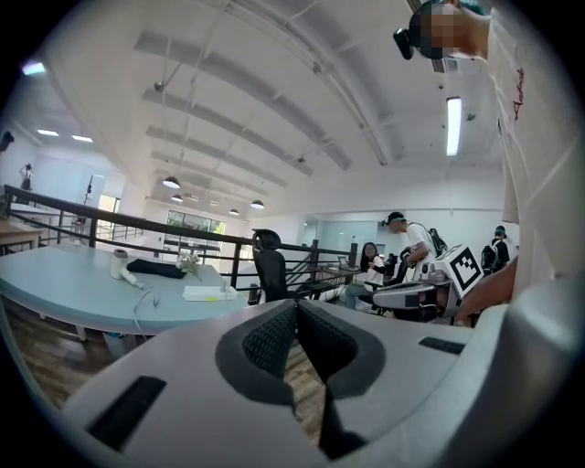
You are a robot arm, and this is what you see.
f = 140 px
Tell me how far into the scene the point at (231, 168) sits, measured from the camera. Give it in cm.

496.7 cm

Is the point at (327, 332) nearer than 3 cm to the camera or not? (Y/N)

N

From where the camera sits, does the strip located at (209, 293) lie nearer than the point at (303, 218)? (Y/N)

Y

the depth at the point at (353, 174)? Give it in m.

3.889 m

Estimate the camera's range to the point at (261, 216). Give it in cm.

688.6 cm

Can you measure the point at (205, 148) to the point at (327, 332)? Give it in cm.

553.3 cm

